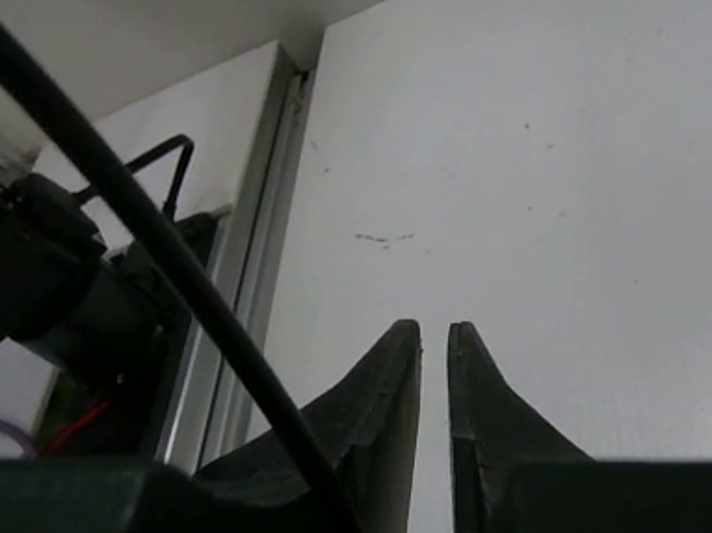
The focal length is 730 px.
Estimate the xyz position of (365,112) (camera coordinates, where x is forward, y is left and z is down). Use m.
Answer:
(0.496, -0.007, -0.105)

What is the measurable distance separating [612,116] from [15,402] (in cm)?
40.9

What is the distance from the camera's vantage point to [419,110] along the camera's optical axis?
464mm

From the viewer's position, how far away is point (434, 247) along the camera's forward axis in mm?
382

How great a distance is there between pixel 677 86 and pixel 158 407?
1.056 ft

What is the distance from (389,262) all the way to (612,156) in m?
0.129

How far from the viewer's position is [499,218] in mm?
369

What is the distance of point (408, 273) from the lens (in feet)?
1.249

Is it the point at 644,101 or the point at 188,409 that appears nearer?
the point at 644,101

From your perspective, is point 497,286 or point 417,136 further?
point 417,136

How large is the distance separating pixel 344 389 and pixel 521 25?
413 mm

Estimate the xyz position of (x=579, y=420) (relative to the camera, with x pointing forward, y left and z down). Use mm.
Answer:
(280, -88, 61)

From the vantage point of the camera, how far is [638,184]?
0.333m

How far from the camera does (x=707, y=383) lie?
260mm

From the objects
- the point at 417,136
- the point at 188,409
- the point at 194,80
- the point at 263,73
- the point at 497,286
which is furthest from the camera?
the point at 194,80

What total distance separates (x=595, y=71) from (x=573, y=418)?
21.2 centimetres

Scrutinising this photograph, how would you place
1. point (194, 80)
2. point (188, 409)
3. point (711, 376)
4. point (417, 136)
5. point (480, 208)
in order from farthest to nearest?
point (194, 80) → point (417, 136) → point (188, 409) → point (480, 208) → point (711, 376)

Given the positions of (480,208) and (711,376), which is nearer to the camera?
(711,376)

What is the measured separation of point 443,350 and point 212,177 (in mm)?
258

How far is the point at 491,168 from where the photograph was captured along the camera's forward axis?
1.299 feet

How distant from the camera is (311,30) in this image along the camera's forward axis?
1.996ft

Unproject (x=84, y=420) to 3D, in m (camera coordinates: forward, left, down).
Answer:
(0.426, 0.147, 0.084)

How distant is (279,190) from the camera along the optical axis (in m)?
0.508
